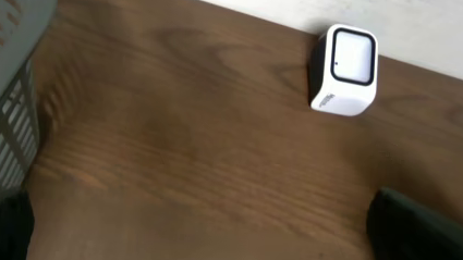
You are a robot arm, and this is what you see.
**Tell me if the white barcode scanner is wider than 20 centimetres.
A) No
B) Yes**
A

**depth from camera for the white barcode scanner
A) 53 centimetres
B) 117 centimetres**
A

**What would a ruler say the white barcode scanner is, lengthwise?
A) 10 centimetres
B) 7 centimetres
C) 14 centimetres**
C

